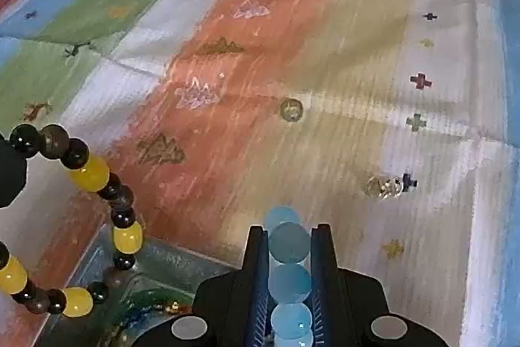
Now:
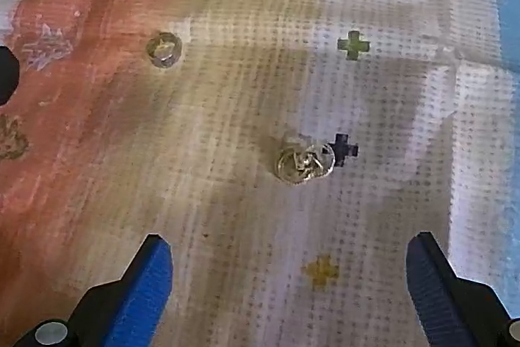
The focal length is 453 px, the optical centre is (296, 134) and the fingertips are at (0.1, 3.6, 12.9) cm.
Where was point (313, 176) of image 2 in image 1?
[389, 195]
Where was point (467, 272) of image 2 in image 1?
[480, 259]
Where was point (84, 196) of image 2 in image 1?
[232, 194]
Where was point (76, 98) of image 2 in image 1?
[223, 132]
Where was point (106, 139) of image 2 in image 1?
[248, 161]
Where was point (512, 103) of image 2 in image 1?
[512, 164]
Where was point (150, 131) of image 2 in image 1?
[282, 160]
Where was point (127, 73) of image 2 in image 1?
[263, 121]
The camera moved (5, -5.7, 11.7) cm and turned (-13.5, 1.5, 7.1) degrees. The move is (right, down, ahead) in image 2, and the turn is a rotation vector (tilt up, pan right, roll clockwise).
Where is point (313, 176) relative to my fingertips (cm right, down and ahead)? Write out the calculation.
Same point in image 1: (389, 195)
Lens distortion: small
With the camera's turn undone = (389, 195) rotated by (13.5, -1.5, -7.1) degrees = (377, 77)
Parallax in y = 77 − 176 = -99 px
Pixels from centre = 77 − 134 = -57 px
Depth = (focal length × move down − pixels from centre × move ahead) / parallax = (453 × (-5.7) − (-57) × 11.7) / (-99) = (-2582.1 − (-666.9)) / (-99) = -1915.2 / (-99) = 19.3 cm
Right of the camera = (x − centre x) × depth / focal length = (313 − 296) × 19.3 / 453 = 0.7 cm
Down from the camera = (y − centre y) × depth / focal length = (176 − 134) × 19.3 / 453 = 1.8 cm
From the fingertips = (right, down, depth) − fingertips = (0.7, 1.8, 19.3) − (0.1, 3.6, 12.9) = (0.6, -1.8, 6.4) cm
Between the fingers? no
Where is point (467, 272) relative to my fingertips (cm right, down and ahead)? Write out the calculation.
Same point in image 1: (480, 259)
Lens distortion: large, but it has little effect on this depth
With the camera's turn undone = (480, 259) rotated by (13.5, -1.5, -7.1) degrees = (468, 127)
Parallax in y = 127 − 272 = -145 px
Pixels from centre = 127 − 134 = -7 px
Depth = (focal length × move down − pixels from centre × move ahead) / parallax = (453 × (-5.7) − (-7) × 11.7) / (-145) = (-2582.1 − (-81.9)) / (-145) = -2500.2 / (-145) = 17.2 cm
Right of the camera ≈ 7.1 cm
Down from the camera ≈ 5.7 cm
From the fingertips = (right, down, depth) − fingertips = (7.1, 5.7, 17.2) − (0.1, 3.6, 12.9) = (7.0, 2.1, 4.3) cm
Between the fingers? no
